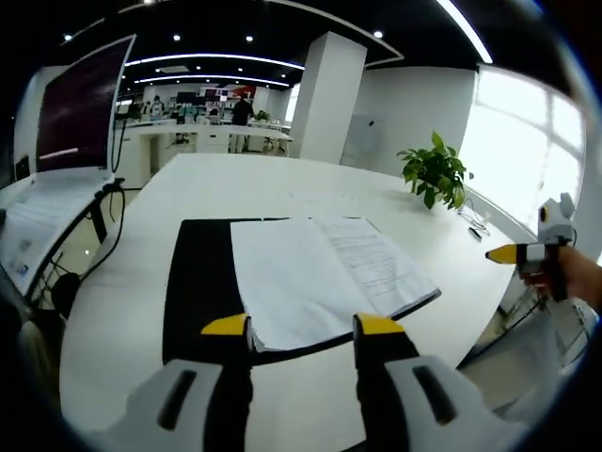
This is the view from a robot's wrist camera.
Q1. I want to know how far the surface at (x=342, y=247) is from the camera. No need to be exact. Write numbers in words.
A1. forty centimetres

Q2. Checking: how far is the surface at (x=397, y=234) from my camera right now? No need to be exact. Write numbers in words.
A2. fifty-three centimetres

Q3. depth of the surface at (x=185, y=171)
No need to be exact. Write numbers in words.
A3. sixty-five centimetres

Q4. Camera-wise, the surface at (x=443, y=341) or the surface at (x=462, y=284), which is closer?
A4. the surface at (x=443, y=341)

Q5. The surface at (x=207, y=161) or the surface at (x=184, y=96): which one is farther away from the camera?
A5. the surface at (x=184, y=96)

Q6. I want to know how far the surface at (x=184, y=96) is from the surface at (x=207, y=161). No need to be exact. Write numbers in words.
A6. five hundred twenty-nine centimetres

